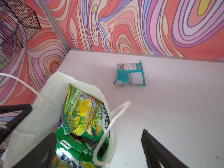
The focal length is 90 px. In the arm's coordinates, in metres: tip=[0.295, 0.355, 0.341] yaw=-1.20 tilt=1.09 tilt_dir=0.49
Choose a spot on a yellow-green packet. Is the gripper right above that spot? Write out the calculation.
Yellow-green packet: pixel (83, 113)
Spot straight below the gripper: (117, 150)
Offset right in the image ≈ -0.068 m
Offset up in the image ≈ 0.067 m
Image right, in the arm's axes = (cos(yaw), sin(yaw)) = (cos(-1.20), sin(-1.20)) = (0.362, -0.932)
Image up, in the arm's axes = (-sin(yaw), cos(yaw)) = (0.932, 0.362)
Move = offset right · image right + offset up · image up = -0.068 · (0.362, -0.932) + 0.067 · (0.932, 0.362) = (0.038, 0.088) m
Target = tip + move = (0.295, 0.355) + (0.038, 0.088) = (0.333, 0.443) m
Length of the move = √(0.038² + 0.088²) = 0.096 m
Lined up (within 0.02 m)? 0.096 ≥ 0.02, so no
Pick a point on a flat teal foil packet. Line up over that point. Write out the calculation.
Flat teal foil packet: pixel (129, 74)
Spot straight below the gripper: (117, 150)
Offset right in the image ≈ 0.094 m
Offset up in the image ≈ 0.291 m
Image right, in the arm's axes = (cos(yaw), sin(yaw)) = (cos(-1.20), sin(-1.20)) = (0.362, -0.932)
Image up, in the arm's axes = (-sin(yaw), cos(yaw)) = (0.932, 0.362)
Move = offset right · image right + offset up · image up = 0.094 · (0.362, -0.932) + 0.291 · (0.932, 0.362) = (0.305, 0.018) m
Target = tip + move = (0.295, 0.355) + (0.305, 0.018) = (0.600, 0.373) m
Length of the move = √(0.305² + 0.018²) = 0.306 m
Lined up to begin with (within 0.02 m)? 0.306 ≥ 0.02, so no
